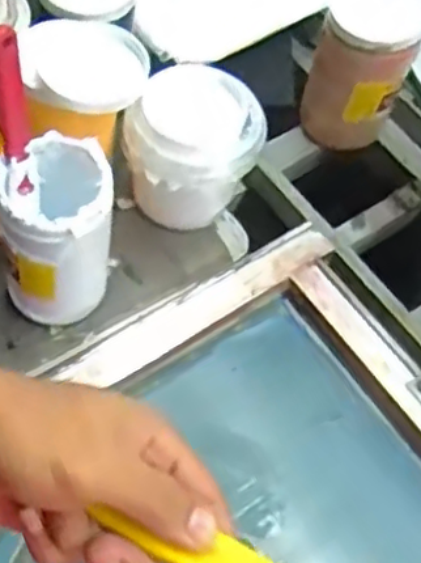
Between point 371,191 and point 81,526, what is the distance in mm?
666

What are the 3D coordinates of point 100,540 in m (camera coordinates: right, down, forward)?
(-0.046, 0.106, 0.323)

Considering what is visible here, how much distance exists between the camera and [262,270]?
2.455 ft

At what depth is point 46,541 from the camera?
33.3cm

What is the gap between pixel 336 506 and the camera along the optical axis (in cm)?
70.6

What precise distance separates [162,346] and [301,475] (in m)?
0.167

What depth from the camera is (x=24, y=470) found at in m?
0.308

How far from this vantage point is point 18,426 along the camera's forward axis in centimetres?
31.0

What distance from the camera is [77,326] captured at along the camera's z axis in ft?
2.379

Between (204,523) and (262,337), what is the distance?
416mm

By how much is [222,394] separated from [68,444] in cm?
42.3

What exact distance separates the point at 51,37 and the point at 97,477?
0.468 meters

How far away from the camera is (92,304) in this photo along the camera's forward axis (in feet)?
2.316

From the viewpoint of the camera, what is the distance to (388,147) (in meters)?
0.882

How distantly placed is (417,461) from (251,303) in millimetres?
197

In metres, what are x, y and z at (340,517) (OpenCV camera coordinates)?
(0.110, 0.202, 0.701)

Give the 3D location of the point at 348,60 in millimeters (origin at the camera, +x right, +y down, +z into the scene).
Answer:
(134, -218, 777)

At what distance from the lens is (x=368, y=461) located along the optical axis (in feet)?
2.356
